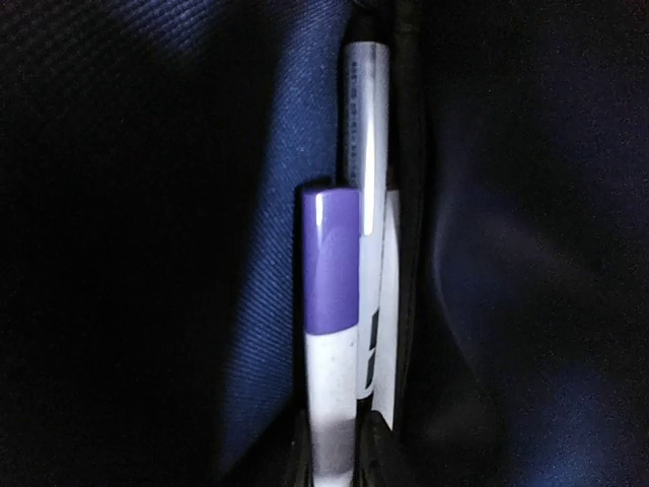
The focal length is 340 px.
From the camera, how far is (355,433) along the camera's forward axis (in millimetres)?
77

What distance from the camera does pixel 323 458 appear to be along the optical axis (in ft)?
0.248

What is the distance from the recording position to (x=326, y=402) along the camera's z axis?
0.073m

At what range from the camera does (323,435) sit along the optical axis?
0.244 ft

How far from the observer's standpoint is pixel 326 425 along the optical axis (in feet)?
0.242
